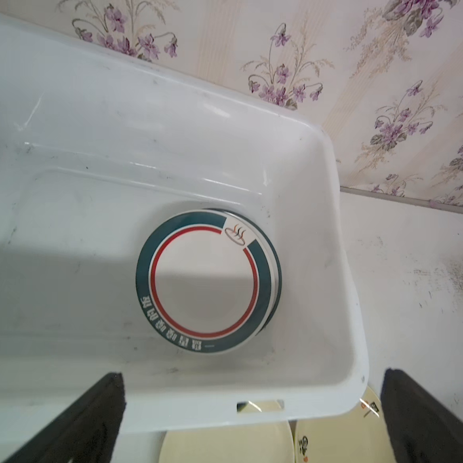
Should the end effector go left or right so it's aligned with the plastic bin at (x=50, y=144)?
Left

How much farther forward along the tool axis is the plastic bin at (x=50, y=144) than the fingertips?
30.9 centimetres

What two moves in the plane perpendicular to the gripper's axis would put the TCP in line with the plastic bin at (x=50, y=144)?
26.7 centimetres to the left, 2.9 centimetres up

